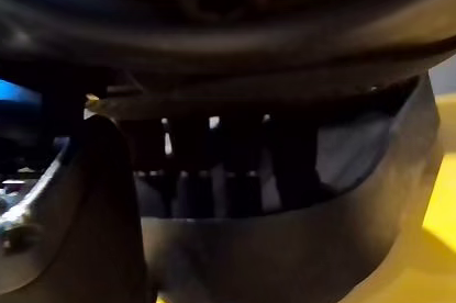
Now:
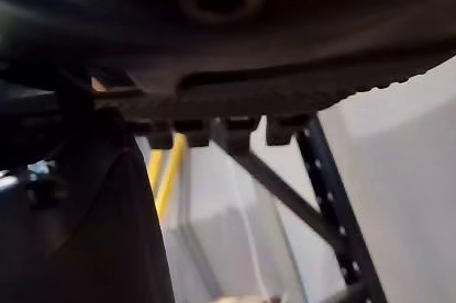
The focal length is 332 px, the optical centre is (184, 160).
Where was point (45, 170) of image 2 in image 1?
moved
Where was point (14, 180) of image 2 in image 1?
moved
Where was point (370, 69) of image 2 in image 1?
on the gripper
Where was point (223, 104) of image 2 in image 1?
on the gripper
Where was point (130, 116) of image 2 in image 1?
on the gripper
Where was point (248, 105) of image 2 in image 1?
on the gripper
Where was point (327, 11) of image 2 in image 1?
on the gripper
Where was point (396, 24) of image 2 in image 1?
on the gripper
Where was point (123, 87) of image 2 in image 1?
on the gripper
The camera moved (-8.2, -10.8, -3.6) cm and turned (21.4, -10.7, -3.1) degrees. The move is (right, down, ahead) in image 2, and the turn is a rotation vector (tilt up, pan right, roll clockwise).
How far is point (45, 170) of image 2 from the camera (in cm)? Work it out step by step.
Same point in image 1: it moved, so can't triangulate
Depth ≈ 5.8 cm
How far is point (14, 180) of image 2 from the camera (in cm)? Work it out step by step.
Same point in image 1: it moved, so can't triangulate
Depth ≈ 5.5 cm
